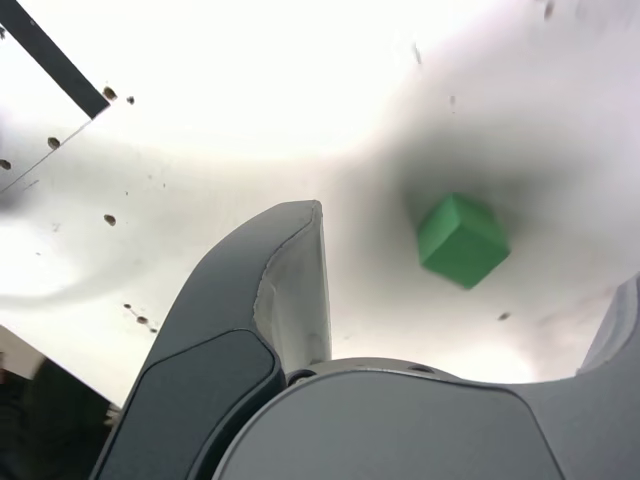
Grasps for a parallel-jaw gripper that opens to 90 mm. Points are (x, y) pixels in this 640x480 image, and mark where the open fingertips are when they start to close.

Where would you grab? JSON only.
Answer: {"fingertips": [[421, 272], [506, 188]]}

